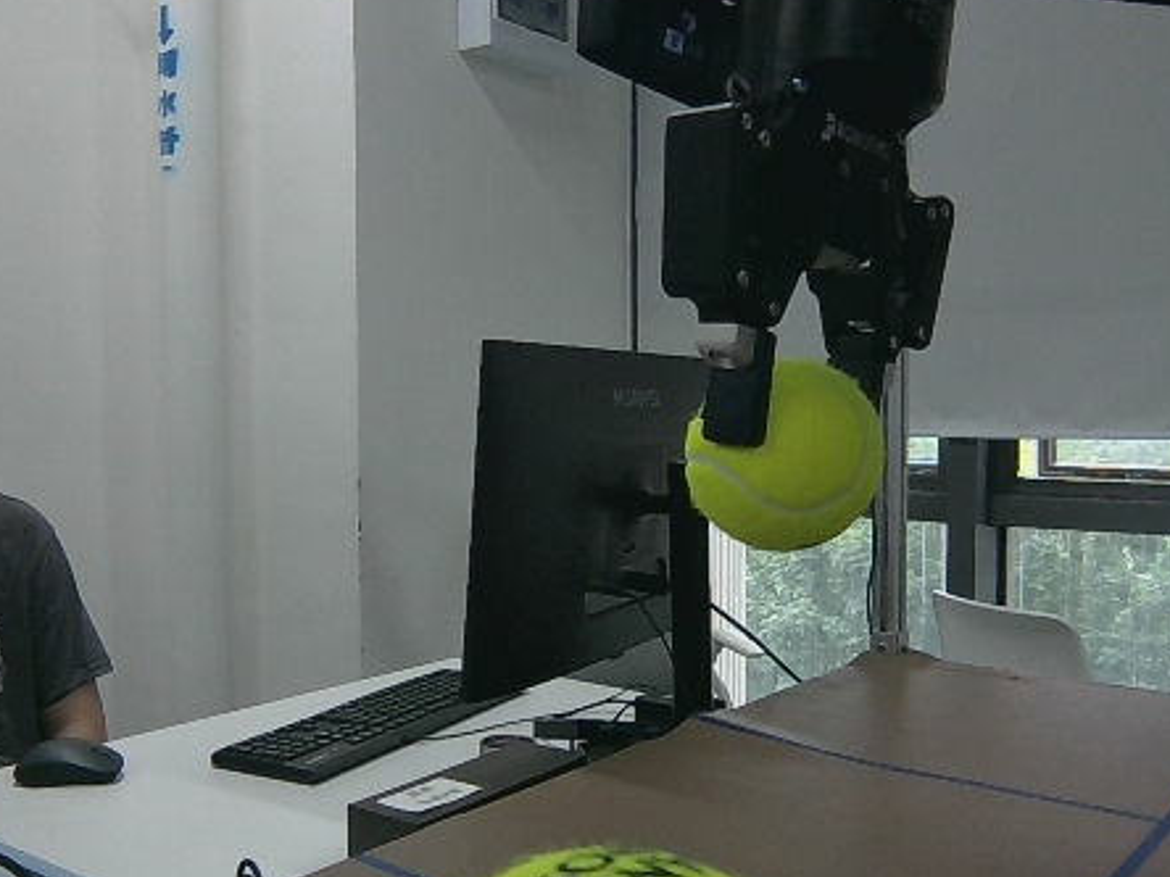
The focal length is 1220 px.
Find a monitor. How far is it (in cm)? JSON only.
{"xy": [581, 583], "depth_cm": 120.1}
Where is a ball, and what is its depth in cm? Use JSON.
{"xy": [791, 491], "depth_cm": 38.9}
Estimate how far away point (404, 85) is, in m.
2.53
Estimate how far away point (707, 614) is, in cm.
123.2
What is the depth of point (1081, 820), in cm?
86.3
